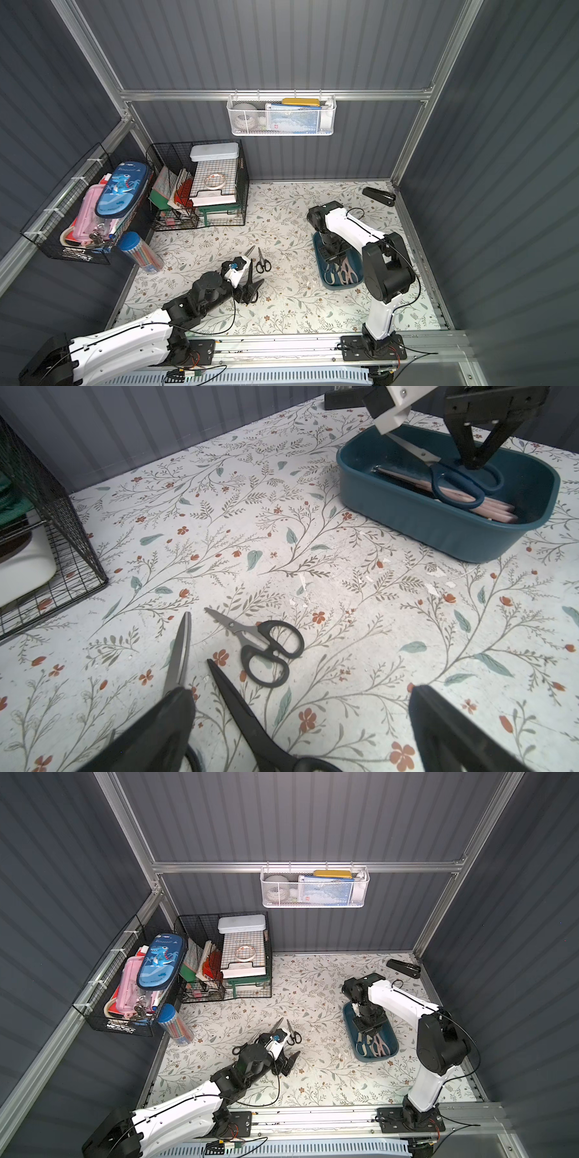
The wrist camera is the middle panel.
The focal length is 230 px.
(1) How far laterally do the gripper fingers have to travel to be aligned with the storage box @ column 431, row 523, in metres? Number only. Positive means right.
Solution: +0.150
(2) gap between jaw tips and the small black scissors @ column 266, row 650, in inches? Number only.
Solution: 5.0
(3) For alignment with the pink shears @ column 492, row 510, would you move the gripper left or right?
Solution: right
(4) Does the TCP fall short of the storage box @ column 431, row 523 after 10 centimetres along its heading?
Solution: yes
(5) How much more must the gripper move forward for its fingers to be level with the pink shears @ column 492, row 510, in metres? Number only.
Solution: 0.227
